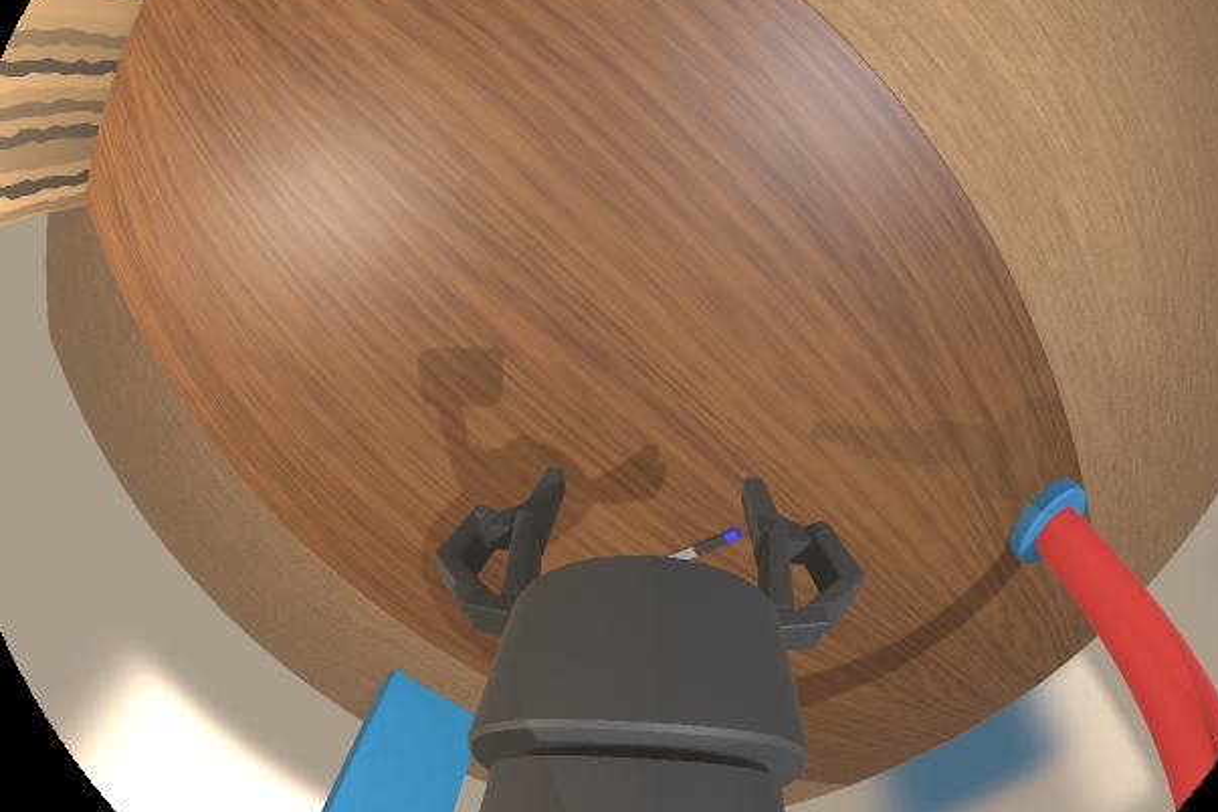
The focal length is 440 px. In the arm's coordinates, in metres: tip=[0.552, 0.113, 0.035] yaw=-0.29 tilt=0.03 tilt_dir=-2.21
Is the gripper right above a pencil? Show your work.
Pencil: at (707, 544)
Spot straight below the gripper: (660, 384)
Error right in the image: about 0.038 m
Error up in the image: about -0.115 m
Image right, in the arm's axes = (cos(yaw), sin(yaw)) = (cos(-0.29), sin(-0.29)) = (0.958, -0.286)
Image up, in the arm's axes = (-sin(yaw), cos(yaw)) = (0.286, 0.958)
Move = error right * image right + error up * image up = 0.038 * (0.958, -0.286) + (-0.115) * (0.286, 0.958) = (0.004, -0.121) m
Goal = tip + move = (0.552, 0.113) + (0.004, -0.121) = (0.556, -0.008) m
Distance to move = sqrt(0.004^2 + (-0.121)^2) = 0.121 m
Lined up (within 0.02 m)? 0.121 >= 0.02, so no
